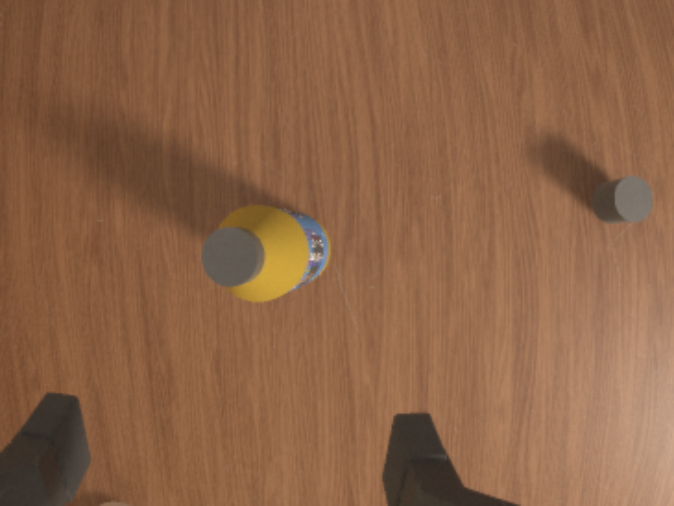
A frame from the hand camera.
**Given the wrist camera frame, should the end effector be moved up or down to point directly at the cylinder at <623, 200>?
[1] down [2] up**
2

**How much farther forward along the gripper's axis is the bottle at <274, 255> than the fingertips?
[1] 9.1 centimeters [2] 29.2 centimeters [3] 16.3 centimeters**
3

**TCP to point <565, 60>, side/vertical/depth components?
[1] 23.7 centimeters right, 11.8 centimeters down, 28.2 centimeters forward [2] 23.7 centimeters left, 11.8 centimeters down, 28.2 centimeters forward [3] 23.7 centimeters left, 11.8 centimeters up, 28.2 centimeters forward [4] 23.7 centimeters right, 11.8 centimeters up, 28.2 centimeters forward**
4

